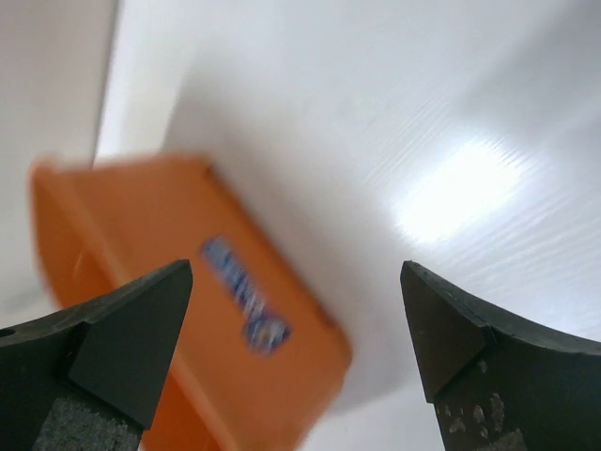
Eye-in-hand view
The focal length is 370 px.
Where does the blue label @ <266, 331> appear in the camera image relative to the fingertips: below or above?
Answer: Below.
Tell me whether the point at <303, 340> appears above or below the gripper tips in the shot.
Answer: Below.
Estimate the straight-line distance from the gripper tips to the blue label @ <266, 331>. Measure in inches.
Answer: 7.8 in.
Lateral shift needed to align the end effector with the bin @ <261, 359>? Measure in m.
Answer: 0.034 m to the left.
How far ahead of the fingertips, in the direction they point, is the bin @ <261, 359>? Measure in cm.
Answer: 3.0 cm.
